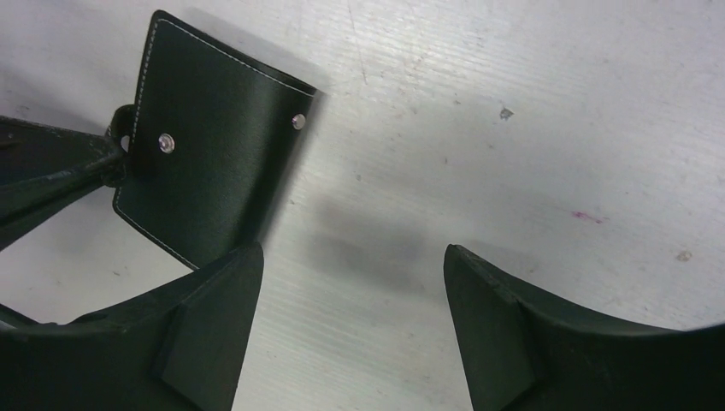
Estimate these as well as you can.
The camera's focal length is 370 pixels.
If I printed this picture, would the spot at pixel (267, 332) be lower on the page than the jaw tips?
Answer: yes
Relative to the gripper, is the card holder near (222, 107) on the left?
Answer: yes
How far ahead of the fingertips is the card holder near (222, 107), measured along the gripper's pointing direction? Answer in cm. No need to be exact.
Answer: 5 centimeters
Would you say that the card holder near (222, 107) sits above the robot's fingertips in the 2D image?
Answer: yes
